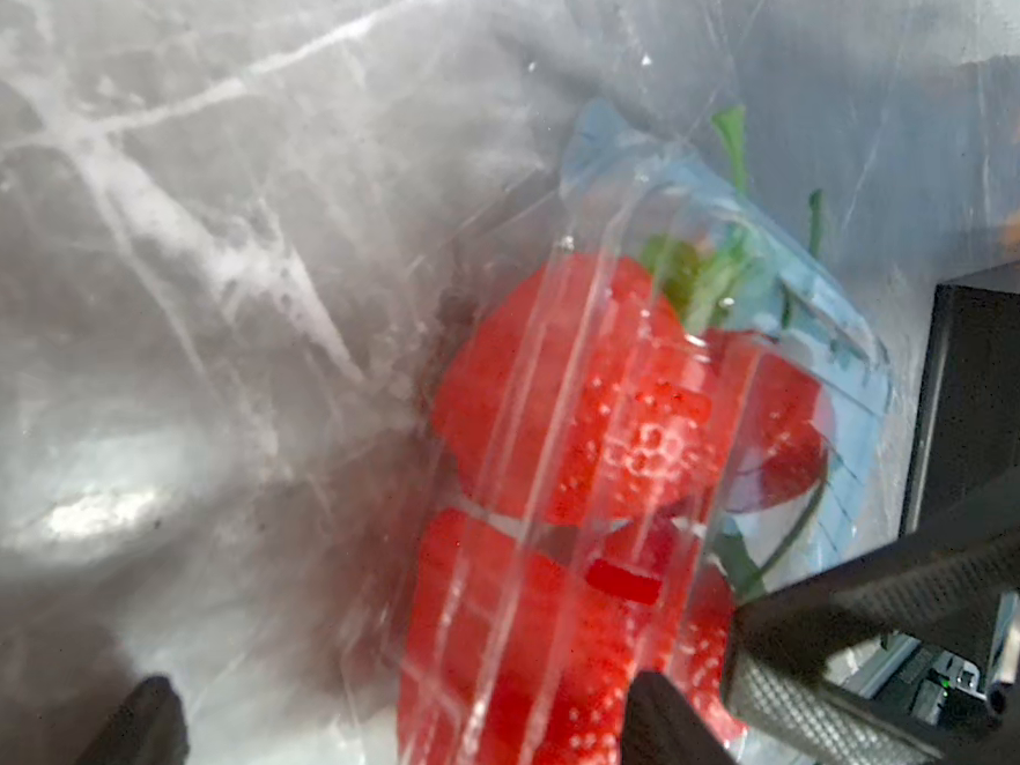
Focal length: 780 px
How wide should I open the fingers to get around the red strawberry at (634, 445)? 4.0 cm
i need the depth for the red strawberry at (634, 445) 11.6 cm
